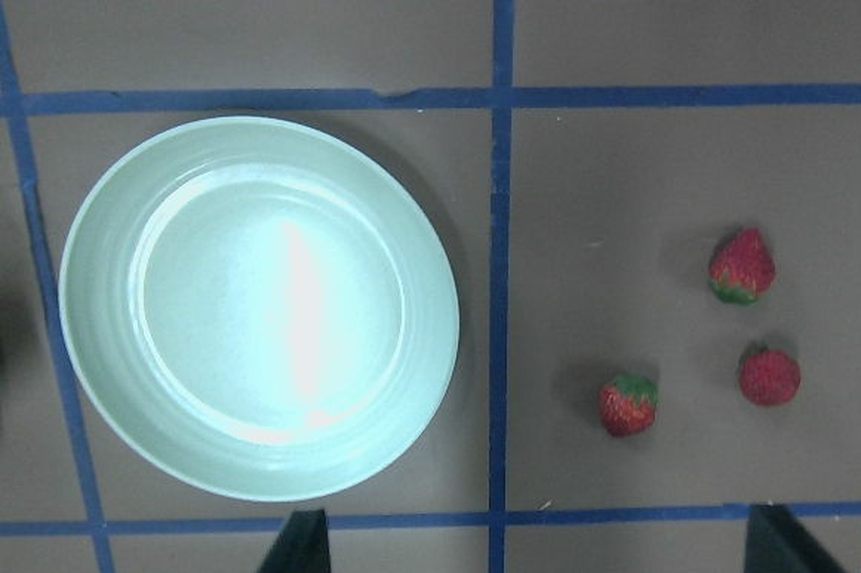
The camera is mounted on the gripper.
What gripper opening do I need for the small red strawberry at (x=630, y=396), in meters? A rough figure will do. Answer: Approximately 0.03 m.
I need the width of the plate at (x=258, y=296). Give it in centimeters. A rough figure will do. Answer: Approximately 20 cm.
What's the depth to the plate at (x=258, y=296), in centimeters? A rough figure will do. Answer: Approximately 36 cm.
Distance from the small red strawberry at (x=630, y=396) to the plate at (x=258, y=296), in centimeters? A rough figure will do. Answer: Approximately 20 cm.
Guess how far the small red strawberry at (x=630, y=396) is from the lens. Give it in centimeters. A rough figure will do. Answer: Approximately 37 cm.
